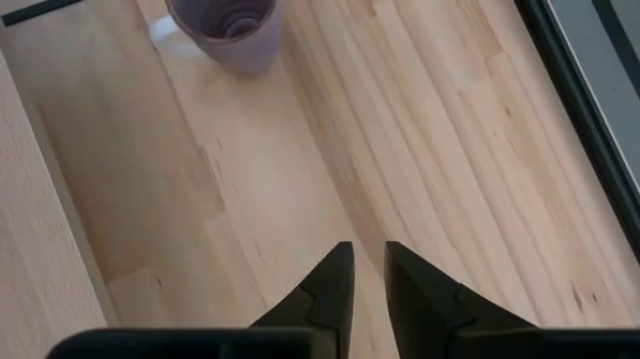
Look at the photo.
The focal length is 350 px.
Prompt: In the wrist camera image, what side-to-side and up-down translation aligns the tool tip with the purple mug near x=232, y=27? Give it in cm. Just the number. Positive means right and down.
Response: [-12.0, -9.3]

Prompt: Tool tip moves 60 centimeters along its heading. Still short of the purple mug near x=232, y=27 afterwards? (yes/no)
Response: No

